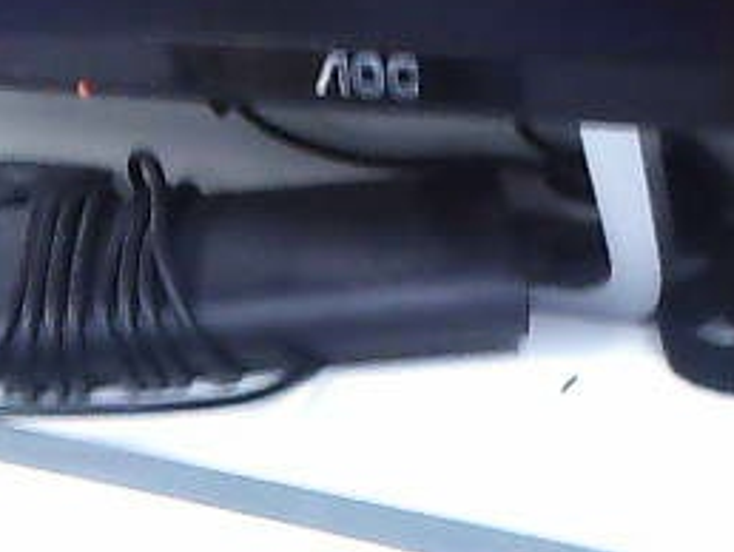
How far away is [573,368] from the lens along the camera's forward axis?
0.335 meters

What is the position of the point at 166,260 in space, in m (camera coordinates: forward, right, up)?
(0.339, -0.053, 0.004)

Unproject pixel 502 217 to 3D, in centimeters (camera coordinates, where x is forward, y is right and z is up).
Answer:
(35.1, 3.7, 1.6)

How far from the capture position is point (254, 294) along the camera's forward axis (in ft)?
1.091

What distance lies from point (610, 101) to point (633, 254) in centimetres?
8.0

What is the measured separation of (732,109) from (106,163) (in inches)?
9.54

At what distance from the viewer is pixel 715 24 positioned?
0.241 metres

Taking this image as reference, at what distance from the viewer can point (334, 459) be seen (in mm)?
300

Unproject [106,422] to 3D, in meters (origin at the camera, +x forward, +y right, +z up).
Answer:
(0.319, -0.064, -0.036)

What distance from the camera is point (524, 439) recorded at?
0.305m

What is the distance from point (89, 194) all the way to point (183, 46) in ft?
0.316

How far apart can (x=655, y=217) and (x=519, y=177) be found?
52mm

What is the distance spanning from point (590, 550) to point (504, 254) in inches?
3.90

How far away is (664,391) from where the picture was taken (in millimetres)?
322

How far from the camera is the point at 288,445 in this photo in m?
0.307

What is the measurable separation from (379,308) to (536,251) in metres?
0.046

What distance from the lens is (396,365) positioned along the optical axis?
1.120ft

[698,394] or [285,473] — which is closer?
[285,473]

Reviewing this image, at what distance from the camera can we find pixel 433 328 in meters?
0.337
